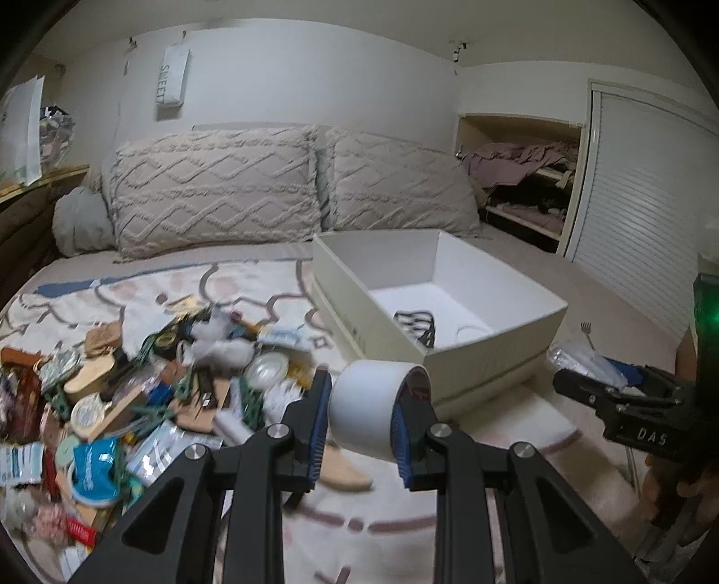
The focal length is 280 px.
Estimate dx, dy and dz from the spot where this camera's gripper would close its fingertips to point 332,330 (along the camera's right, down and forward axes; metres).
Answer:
(-0.033, -0.004, 0.252)

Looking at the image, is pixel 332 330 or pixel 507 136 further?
pixel 507 136

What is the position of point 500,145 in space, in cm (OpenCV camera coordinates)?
(76.7, -86.8, 114.0)

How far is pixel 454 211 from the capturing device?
1006 millimetres

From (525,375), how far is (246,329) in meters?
0.381

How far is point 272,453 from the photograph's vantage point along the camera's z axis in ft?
0.223

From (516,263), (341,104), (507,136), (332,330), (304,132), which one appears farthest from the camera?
(507,136)

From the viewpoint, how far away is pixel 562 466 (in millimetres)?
197

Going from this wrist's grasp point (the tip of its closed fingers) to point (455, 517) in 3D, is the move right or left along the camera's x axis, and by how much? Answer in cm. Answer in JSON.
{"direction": "right", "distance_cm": 2.2}

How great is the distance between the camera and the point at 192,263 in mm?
610

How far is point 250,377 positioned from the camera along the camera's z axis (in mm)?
268

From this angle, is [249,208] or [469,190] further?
[469,190]

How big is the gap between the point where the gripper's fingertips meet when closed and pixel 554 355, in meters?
0.149

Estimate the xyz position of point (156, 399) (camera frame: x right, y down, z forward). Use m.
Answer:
(-0.206, 0.094, 0.218)

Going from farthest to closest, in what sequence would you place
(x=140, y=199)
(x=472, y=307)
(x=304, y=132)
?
(x=304, y=132), (x=140, y=199), (x=472, y=307)

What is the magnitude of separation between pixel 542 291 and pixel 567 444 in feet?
0.691

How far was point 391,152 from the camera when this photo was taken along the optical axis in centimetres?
88.6

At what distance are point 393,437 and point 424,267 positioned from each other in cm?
49.3

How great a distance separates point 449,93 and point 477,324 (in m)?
1.486

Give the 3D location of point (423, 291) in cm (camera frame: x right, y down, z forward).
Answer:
(13.3, -3.4, 53.8)

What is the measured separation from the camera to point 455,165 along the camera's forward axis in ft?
3.427

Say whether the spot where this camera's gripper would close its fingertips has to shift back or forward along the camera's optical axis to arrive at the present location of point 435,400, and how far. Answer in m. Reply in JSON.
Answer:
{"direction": "forward", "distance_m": 0.105}

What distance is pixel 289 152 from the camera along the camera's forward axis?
734 mm

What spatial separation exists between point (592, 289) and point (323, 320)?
0.915 m

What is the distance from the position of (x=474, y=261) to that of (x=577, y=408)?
0.303 metres

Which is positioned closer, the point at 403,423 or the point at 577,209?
the point at 403,423

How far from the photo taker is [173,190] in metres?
0.597
